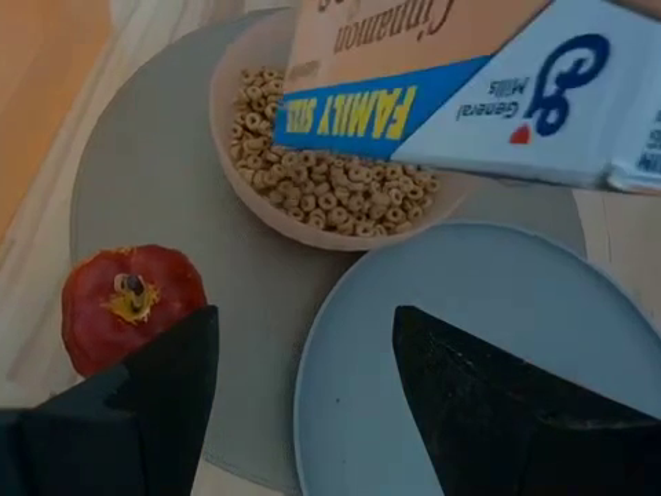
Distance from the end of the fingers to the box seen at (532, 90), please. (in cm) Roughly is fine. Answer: 7
